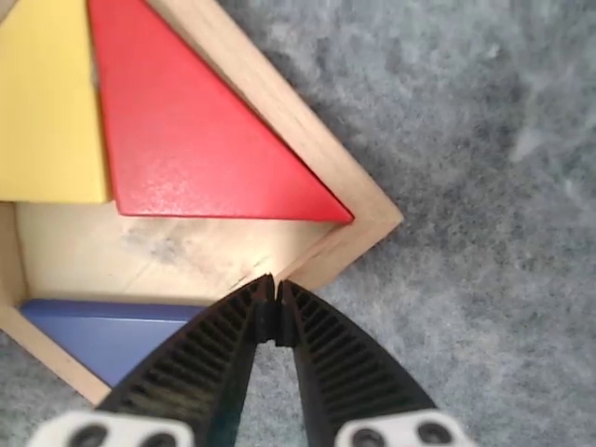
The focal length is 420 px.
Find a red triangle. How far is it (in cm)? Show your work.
Position in the image: (196, 140)
Edge pixels: (117, 209), (236, 94)
Size in pixels = sqrt((236 - 117)^2 + (209 - 94)^2) = 165 px
Physical size: about 4.8 cm
Depth = focal length * physical size / size in pixels = 420 * 4.8 / 165 = 12.2 cm
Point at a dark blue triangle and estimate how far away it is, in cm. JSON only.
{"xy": [102, 330], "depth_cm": 13.9}
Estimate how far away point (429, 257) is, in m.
0.133
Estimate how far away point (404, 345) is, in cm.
14.4
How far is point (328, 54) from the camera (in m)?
0.117
